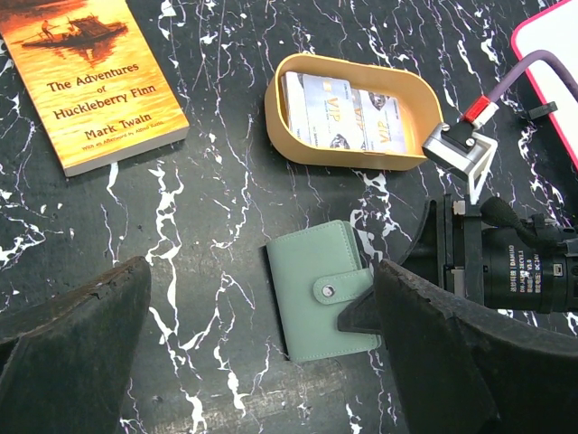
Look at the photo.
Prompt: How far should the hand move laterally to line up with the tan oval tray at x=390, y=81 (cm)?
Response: Right 13.7 centimetres

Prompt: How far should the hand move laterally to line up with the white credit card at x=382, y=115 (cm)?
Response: Right 12.9 centimetres

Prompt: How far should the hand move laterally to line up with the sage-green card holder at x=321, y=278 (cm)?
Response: Right 4.5 centimetres

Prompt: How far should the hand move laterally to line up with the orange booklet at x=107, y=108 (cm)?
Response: Left 12.9 centimetres

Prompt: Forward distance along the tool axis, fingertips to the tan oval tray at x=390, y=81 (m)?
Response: About 0.308 metres

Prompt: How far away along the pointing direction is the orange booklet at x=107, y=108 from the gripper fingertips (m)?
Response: About 0.192 metres

